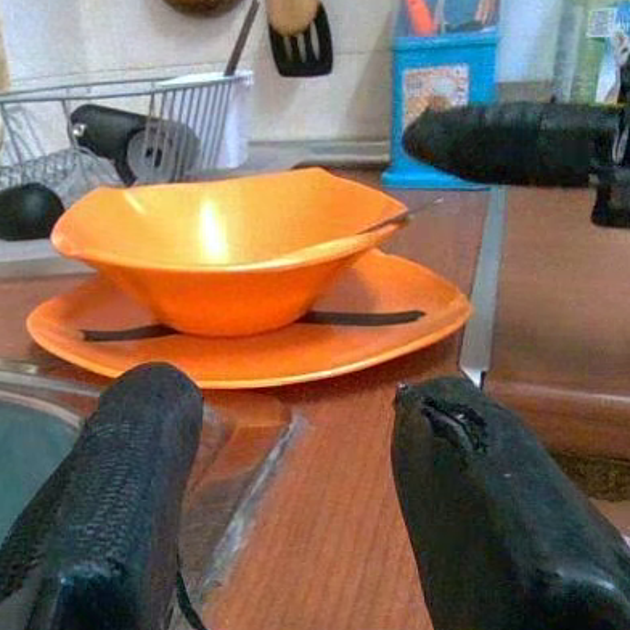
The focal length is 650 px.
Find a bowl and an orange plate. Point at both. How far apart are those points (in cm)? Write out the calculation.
Bowl: pixel (257, 232), depth ~ 43.4 cm
Orange plate: pixel (380, 285), depth ~ 39.6 cm
Offset across the image ~ 8.3 cm
Depth offset = 43.4 - 39.6 = 3.8 cm
Straight-line distance = sqrt(offset across the image**2 + depth offset**2) = sqrt(8.3**2 + 3.8**2) = 9.1 cm
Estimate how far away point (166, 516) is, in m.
0.07
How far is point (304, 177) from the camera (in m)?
0.44
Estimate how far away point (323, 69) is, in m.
0.80
